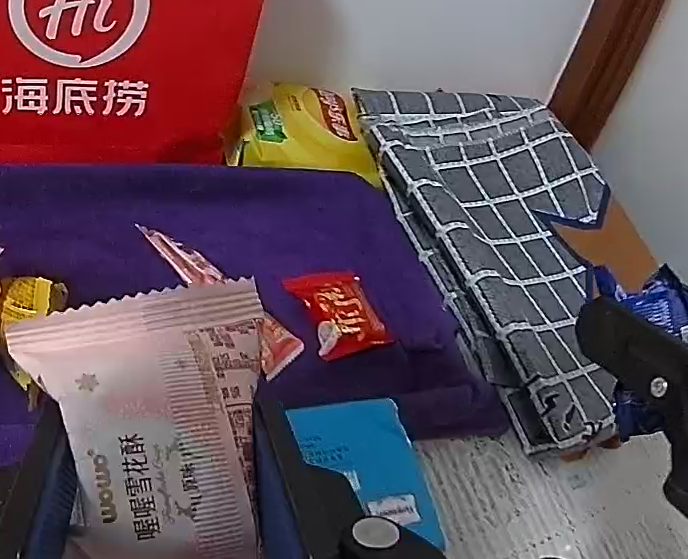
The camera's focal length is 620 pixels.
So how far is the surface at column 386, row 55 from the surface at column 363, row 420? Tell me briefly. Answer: Roughly 400 millimetres.
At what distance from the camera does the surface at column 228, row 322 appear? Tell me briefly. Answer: I'd say 122 millimetres.
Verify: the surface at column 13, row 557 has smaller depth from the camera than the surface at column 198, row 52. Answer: Yes.
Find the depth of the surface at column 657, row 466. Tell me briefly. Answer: Close to 431 millimetres.
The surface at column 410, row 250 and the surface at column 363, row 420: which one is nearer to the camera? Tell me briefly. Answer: That's the surface at column 363, row 420.
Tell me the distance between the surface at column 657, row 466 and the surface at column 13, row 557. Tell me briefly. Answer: That's roughly 487 millimetres.
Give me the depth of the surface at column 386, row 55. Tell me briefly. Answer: Approximately 575 millimetres.
